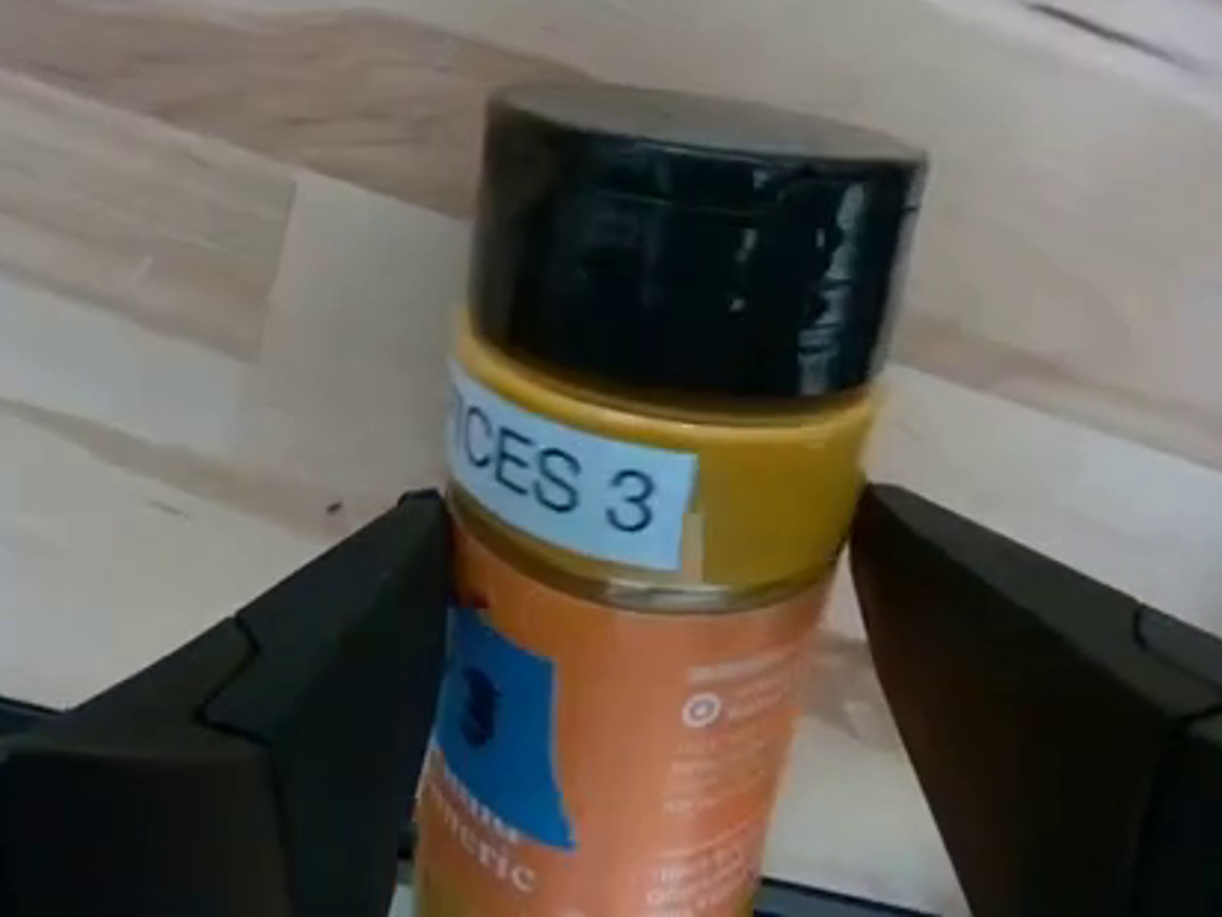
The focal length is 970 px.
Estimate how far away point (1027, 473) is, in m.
0.143
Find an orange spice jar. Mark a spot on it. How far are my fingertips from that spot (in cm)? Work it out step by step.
Where the fingertips would meet: pixel (676, 543), depth ≈ 10.9 cm
Orange spice jar: pixel (659, 443), depth ≈ 8.7 cm
Ahead = object depth - fingertip depth = 8.7 - 10.9 = -2.2 cm
Right of the fingertips ≈ -0.4 cm
Down from the fingertips ≈ -1.3 cm
Distance = √(ahead² + right² + down²) = √((-2.2)² + (-0.4)² + (-1.3)²) = 2.6 cm
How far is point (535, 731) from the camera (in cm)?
9.9
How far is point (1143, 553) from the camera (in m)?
0.150
